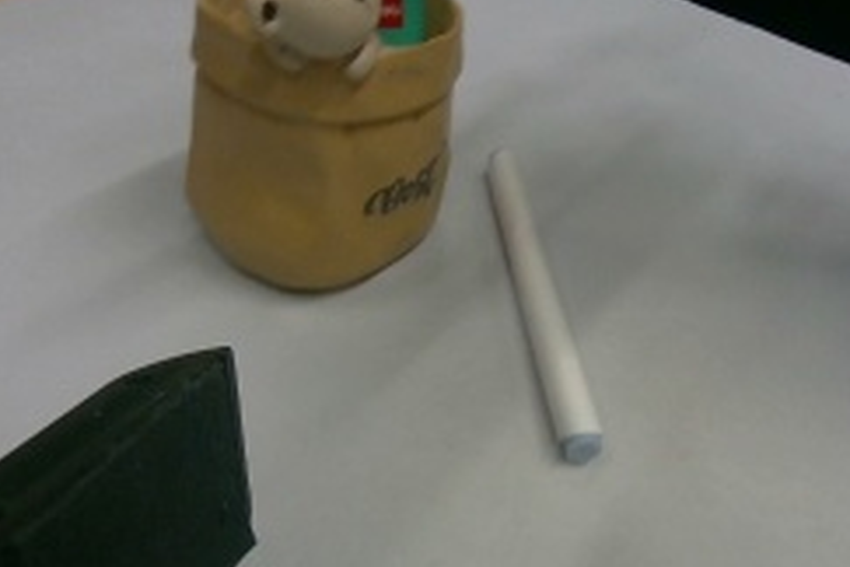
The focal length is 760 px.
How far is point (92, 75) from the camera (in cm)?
30.3
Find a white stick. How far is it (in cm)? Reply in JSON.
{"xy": [554, 344], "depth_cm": 23.2}
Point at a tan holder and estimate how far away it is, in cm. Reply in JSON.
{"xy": [316, 166], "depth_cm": 20.9}
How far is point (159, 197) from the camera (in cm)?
25.9
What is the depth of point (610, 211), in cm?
30.8
